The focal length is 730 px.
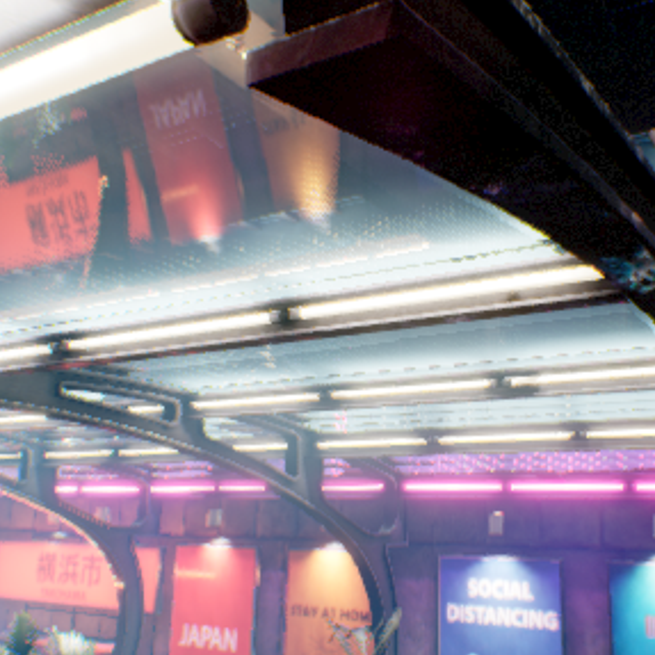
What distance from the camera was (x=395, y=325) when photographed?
4.57m

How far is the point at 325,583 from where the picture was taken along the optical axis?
54.2 ft

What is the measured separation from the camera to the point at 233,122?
65.7 feet

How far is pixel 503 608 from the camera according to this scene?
13987mm

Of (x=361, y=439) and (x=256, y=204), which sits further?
(x=256, y=204)

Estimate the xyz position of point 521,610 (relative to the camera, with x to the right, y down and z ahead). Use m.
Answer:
(3.84, 5.52, 13.76)

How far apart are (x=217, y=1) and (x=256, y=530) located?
58.5 feet

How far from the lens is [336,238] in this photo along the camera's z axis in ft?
81.1

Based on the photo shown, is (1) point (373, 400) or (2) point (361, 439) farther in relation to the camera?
(2) point (361, 439)

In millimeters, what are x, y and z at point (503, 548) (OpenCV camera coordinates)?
(3625, 4497, 14380)

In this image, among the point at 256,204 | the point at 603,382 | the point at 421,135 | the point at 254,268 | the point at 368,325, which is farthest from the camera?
the point at 254,268

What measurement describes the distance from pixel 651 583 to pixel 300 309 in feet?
35.2

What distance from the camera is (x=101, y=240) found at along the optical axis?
2504 cm

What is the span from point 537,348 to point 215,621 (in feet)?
44.2

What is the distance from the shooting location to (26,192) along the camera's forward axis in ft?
84.1

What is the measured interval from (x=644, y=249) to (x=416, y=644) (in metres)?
14.3

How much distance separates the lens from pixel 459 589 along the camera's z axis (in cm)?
1460

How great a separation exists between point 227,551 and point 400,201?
9.65m

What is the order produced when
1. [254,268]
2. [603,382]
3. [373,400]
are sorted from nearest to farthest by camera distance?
[603,382], [373,400], [254,268]

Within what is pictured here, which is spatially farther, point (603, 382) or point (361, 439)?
point (361, 439)

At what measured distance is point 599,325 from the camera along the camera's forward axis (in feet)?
76.8

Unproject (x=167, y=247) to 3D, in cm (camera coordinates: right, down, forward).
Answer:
(-593, -307, 2953)

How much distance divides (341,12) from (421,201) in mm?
15953
